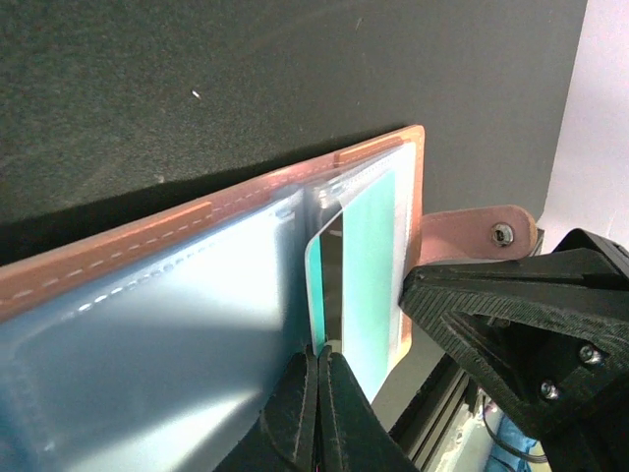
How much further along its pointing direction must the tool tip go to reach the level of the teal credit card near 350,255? The teal credit card near 350,255: 1.6 cm.
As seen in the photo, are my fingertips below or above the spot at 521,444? The fingertips appear above the spot at 521,444 in the photo.
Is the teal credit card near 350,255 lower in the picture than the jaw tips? Nope.
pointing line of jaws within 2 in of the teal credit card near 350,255 yep
